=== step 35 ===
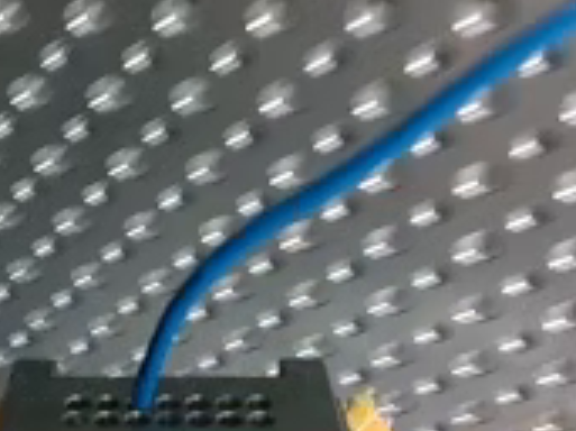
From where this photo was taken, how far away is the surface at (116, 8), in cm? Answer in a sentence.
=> Seen from the camera, the surface at (116, 8) lies at a depth of 21.5cm.
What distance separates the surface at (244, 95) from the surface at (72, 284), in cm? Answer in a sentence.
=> Measured point to point, the surface at (244, 95) and the surface at (72, 284) are 8.7cm apart.
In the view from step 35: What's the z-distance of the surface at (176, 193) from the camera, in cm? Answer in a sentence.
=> Looking through the camera, the surface at (176, 193) is about 24.7cm away.
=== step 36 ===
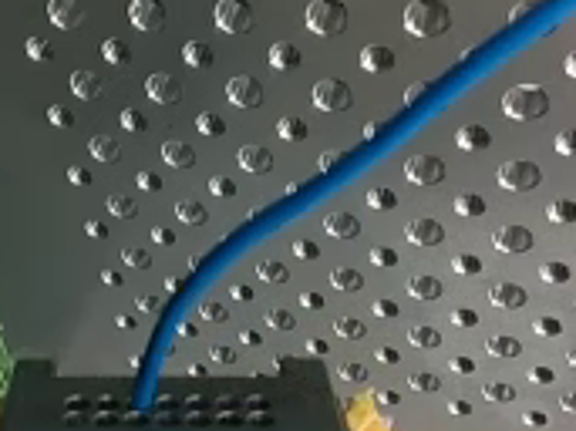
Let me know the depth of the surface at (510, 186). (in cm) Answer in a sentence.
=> The distance from the camera to the surface at (510, 186) is 24.3cm.
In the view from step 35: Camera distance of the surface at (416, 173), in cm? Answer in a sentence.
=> Along the camera's viewing axis, the surface at (416, 173) is 22.9cm out.
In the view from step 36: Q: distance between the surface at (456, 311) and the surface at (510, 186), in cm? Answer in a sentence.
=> The estimated distance from the surface at (510, 186) to the surface at (456, 311) is 4.8cm.
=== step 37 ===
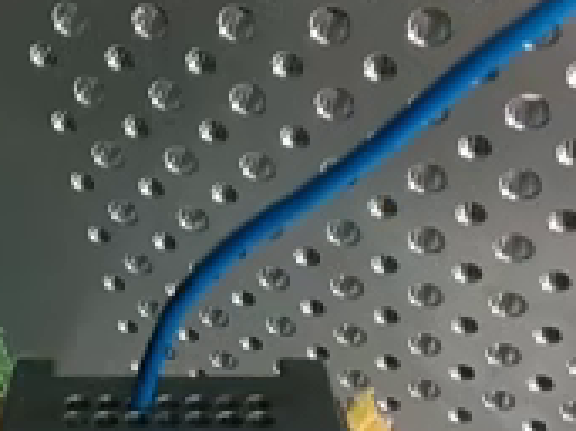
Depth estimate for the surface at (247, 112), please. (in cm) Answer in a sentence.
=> The estimated depth of the surface at (247, 112) from the camera is 24.4cm.
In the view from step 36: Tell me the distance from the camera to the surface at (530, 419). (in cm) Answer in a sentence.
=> The camera sees the surface at (530, 419) at a depth of 30.2cm.
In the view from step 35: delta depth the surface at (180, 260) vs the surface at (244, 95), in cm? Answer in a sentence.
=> The surface at (180, 260) sits deeper in the scene than the surface at (244, 95), by 3.6cm.
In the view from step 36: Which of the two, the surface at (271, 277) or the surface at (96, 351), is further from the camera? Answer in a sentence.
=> Of the surface at (271, 277) and the surface at (96, 351), the one sitting further away is the surface at (96, 351).
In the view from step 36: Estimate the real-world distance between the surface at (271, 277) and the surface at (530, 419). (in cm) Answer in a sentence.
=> As the crow flies, the surface at (271, 277) to the surface at (530, 419) is 8.7cm.
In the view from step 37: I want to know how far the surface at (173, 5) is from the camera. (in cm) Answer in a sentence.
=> The camera's distance to the surface at (173, 5) comes out to 22.6cm.
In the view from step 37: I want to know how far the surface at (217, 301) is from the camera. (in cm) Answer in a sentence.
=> The estimated depth of the surface at (217, 301) from the camera is 29.5cm.
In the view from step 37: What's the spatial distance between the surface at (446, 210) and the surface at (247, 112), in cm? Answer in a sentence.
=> The 3D distance between the surface at (446, 210) and the surface at (247, 112) comes to 5.3cm.
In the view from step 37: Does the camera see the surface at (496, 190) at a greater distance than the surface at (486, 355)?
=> no
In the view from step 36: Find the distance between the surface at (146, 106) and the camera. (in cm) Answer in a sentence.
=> Judging by eye, the surface at (146, 106) is 24.9cm from the camera.
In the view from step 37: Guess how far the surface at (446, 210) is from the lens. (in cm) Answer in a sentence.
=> The surface at (446, 210) sits 25.1cm from the camera.
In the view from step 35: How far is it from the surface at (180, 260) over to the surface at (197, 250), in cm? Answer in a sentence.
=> The vector from the surface at (180, 260) to the surface at (197, 250) has a length of 0.5cm.
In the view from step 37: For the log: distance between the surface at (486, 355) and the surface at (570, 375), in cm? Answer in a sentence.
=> Measured point to point, the surface at (486, 355) and the surface at (570, 375) are 2.2cm apart.
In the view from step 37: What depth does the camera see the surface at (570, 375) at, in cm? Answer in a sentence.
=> From the lens, the surface at (570, 375) is about 28.0cm away.
